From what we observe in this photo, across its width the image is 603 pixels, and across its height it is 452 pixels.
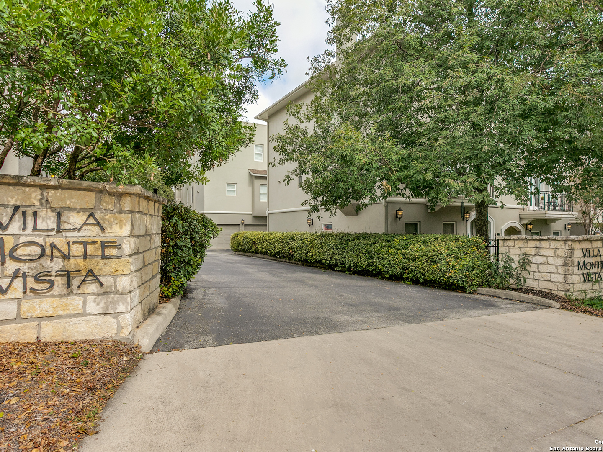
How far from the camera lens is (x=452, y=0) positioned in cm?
1005

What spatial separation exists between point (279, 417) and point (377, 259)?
30.0ft

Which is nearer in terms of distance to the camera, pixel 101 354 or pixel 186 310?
pixel 101 354

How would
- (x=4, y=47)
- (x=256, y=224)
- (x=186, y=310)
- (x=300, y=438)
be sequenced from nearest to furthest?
(x=300, y=438)
(x=4, y=47)
(x=186, y=310)
(x=256, y=224)

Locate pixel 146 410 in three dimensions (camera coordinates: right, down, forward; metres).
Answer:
(-1.31, 1.57, 3.01)

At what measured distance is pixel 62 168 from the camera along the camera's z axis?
24.6 feet

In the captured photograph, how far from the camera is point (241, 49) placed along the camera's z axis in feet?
18.6

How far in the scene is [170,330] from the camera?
5.17m

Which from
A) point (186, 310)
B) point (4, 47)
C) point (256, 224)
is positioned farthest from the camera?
point (256, 224)

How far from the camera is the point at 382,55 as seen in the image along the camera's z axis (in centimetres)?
1113

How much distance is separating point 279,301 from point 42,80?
540cm

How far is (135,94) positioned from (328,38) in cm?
1018

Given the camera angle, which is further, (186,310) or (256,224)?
(256,224)

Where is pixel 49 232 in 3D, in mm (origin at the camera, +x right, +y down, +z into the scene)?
(-2779, 76, 3908)

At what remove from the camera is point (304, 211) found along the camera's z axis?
64.6 feet

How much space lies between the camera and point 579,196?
33.0ft

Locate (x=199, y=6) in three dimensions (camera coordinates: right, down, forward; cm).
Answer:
(-157, -340, 549)

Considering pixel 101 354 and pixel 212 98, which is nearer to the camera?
pixel 101 354

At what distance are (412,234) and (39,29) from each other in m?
10.2

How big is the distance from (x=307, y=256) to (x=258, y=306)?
9.29 metres

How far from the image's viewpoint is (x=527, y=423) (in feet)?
9.82

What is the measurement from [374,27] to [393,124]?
9.76 feet

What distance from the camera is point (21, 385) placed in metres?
3.03
